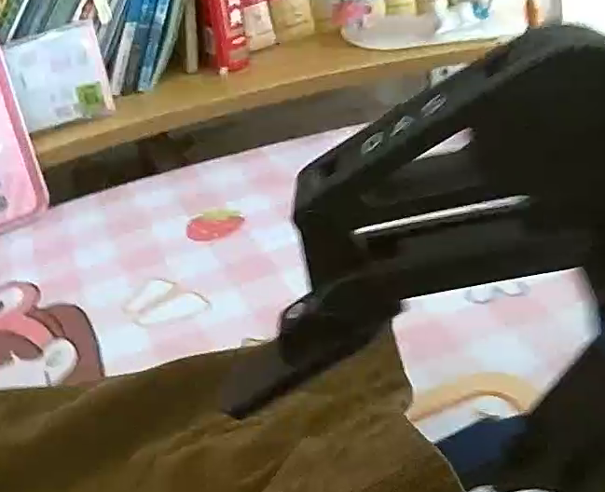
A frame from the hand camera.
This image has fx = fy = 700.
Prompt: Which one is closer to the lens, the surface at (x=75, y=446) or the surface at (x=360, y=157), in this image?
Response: the surface at (x=360, y=157)

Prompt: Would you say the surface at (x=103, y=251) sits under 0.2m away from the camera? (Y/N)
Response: N

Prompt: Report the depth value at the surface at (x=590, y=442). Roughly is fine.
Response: approx. 0.17m

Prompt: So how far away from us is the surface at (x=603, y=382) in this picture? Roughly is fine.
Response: approx. 0.17m

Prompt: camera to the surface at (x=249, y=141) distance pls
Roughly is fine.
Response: approx. 0.61m

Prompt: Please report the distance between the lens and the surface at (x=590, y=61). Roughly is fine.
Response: approx. 0.13m

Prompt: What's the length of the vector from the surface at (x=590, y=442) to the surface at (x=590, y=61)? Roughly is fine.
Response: approx. 0.10m

